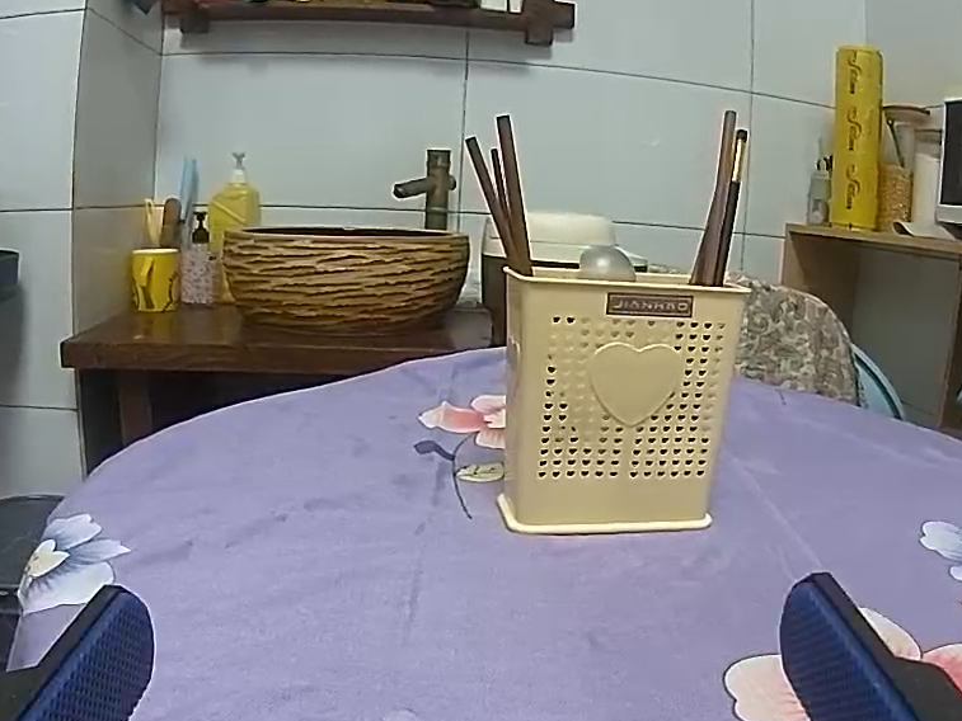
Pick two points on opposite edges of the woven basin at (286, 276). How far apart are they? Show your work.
True span ≈ 13.7 cm
Edge pixels: (346, 229), (346, 328)
Apparent span = 328 - 229 = 99 px
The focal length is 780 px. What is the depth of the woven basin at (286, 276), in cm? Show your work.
Depth = focal length * true span / apparent span = 780 * 13.7 / 99 = 107.9 cm
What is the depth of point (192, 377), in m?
1.116
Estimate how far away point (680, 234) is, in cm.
153.1
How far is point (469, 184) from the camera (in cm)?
146.7
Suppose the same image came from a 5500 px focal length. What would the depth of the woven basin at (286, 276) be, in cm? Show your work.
Depth = focal length * true span / apparent span = 5500 * 13.7 / 99 = 761.1 cm
